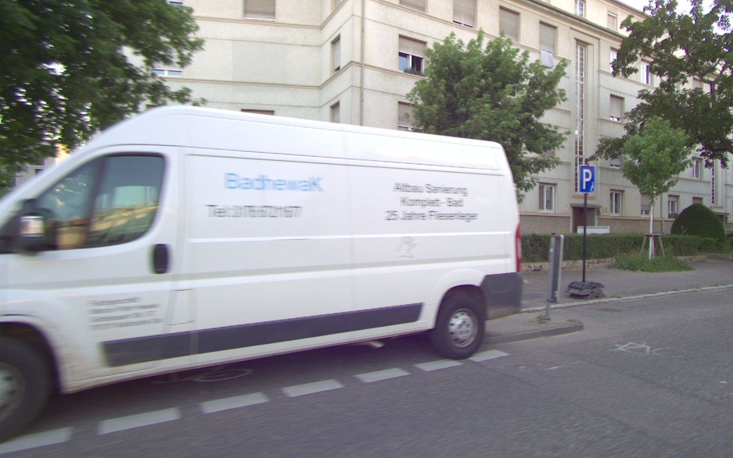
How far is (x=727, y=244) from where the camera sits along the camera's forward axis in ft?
69.5

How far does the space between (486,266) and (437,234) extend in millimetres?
782

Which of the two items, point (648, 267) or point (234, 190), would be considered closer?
point (234, 190)

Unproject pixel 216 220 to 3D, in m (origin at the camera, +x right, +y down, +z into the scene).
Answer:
(-1.23, -0.07, 3.66)

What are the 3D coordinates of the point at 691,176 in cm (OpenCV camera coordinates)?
(2555, -393, 3249)

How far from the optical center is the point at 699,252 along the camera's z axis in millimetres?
21218

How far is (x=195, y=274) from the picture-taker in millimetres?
3547

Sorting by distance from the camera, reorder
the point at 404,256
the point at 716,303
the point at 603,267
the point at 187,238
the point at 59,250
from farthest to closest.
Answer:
1. the point at 603,267
2. the point at 716,303
3. the point at 404,256
4. the point at 187,238
5. the point at 59,250

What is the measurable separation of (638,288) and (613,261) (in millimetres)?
5597

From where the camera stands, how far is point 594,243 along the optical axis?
51.8 ft

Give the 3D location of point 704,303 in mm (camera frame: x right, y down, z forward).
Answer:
(6810, 1438, 8368)

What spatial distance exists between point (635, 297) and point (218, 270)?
9024mm

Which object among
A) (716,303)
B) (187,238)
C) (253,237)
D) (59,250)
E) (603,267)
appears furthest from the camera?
(603,267)

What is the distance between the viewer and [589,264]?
15.4 metres

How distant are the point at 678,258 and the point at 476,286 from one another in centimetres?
1531

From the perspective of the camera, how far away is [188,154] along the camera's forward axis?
3586mm

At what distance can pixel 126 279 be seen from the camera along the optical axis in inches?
131

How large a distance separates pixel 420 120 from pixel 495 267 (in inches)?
265

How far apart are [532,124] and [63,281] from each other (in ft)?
37.2

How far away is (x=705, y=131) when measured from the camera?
60.5 feet

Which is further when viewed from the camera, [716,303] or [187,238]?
[716,303]

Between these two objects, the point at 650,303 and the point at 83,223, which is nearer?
the point at 83,223

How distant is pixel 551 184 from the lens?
25.1 metres
